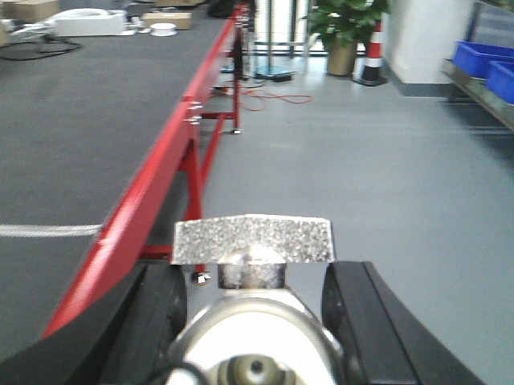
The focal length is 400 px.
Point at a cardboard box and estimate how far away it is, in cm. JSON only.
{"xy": [181, 19], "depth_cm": 195.0}
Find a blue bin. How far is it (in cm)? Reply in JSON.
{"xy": [500, 79], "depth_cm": 225.0}
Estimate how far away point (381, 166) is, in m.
2.26
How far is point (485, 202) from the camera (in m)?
1.99
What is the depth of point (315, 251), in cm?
11.3
